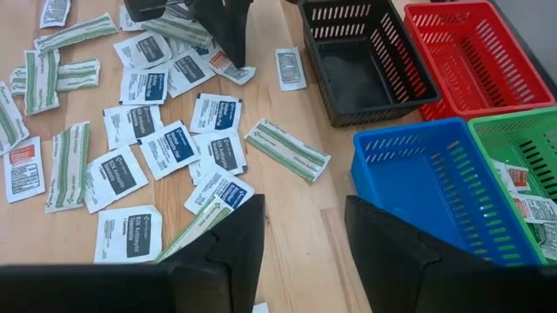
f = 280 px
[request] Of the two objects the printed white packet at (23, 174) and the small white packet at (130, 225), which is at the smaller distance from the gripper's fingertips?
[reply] small white packet
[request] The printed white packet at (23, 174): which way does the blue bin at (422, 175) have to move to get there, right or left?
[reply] left
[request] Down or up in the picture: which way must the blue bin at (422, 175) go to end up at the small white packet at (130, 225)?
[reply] down
